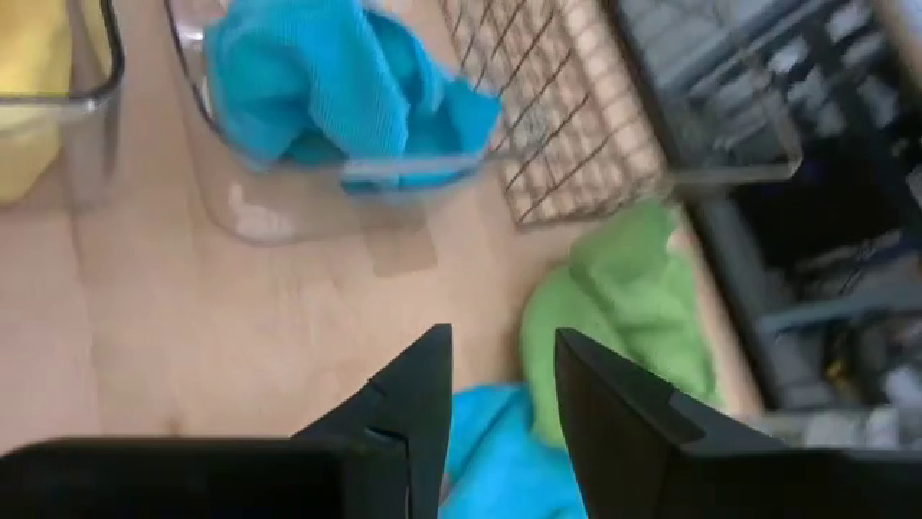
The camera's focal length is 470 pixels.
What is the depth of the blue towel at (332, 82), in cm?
23.8
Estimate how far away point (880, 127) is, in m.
1.889
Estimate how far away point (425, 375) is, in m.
0.077
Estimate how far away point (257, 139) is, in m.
0.251
